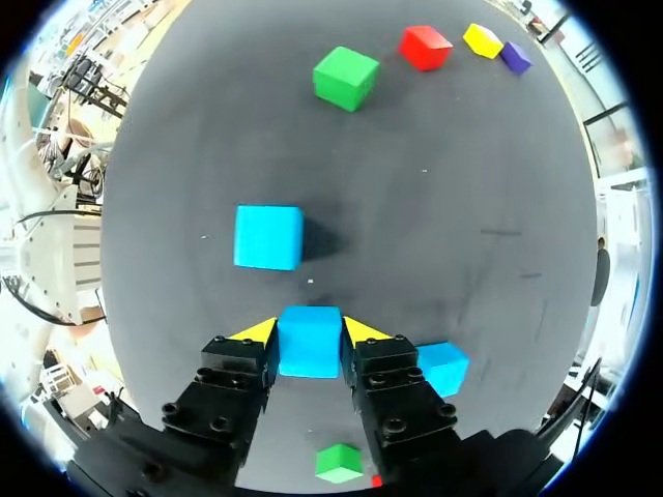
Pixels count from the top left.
- depth of the blue cube at <310, 342>: 8.9 cm
- measured depth of the spot at pixel <362, 175>: 12.8 cm
- distant one of the spot at pixel <234, 309>, the spot at pixel <322, 62>: the spot at pixel <234, 309>
- the spot at pixel <330, 151> observed depth: 12.9 cm
- direct distance the blue cube at <310, 342>–the spot at pixel <322, 62>: 15.3 cm
- Euclidean distance the spot at pixel <472, 236> to the spot at pixel <309, 247>: 11.3 cm
- depth to the spot at pixel <472, 236>: 12.4 cm
- Euclidean distance the spot at pixel <362, 175> to the spot at pixel <421, 285>: 7.9 cm
